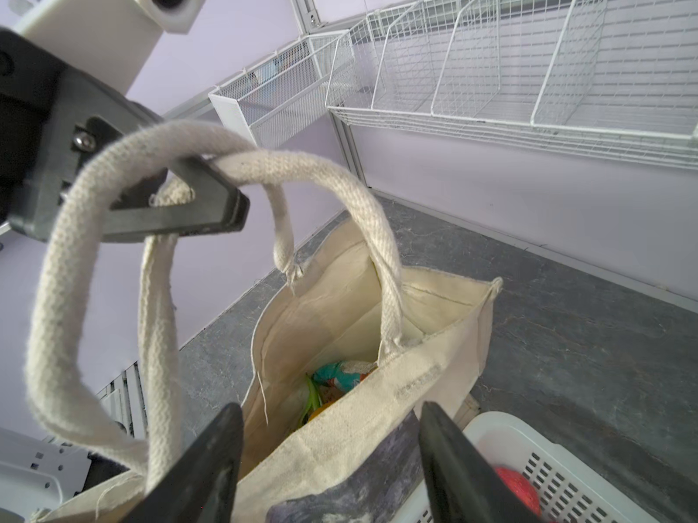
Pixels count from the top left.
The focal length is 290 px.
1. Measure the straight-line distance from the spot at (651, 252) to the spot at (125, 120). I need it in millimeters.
634mm
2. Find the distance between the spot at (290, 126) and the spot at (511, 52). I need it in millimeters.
362mm
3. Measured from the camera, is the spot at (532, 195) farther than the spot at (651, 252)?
yes
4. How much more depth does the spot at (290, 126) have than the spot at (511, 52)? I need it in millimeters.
124mm
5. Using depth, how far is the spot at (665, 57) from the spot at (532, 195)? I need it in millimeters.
233mm
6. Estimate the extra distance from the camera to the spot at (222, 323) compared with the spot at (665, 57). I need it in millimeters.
365mm
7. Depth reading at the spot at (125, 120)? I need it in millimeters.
110mm
